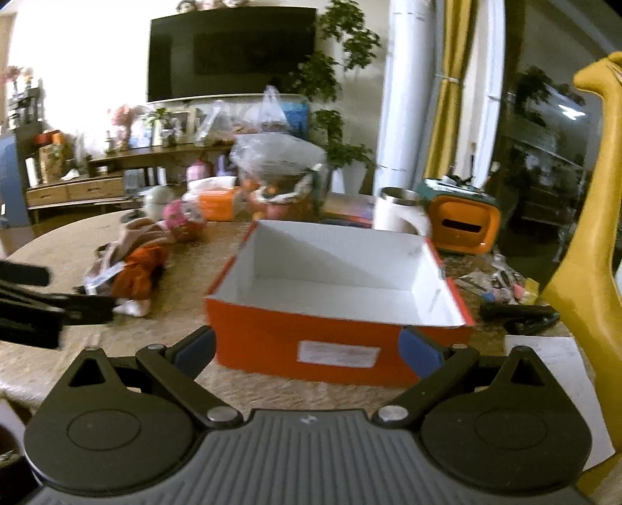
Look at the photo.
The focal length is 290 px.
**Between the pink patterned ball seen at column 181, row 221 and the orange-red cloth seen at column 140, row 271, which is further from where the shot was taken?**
The pink patterned ball.

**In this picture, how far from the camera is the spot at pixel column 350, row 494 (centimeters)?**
3.4 centimeters.

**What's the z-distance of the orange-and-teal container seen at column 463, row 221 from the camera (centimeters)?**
55.9 centimeters.

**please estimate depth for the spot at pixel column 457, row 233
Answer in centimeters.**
57.9 centimeters.

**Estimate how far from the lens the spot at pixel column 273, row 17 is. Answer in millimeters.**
1389 millimeters.

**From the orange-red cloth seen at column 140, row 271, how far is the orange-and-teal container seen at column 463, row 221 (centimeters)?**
61.5 centimeters.

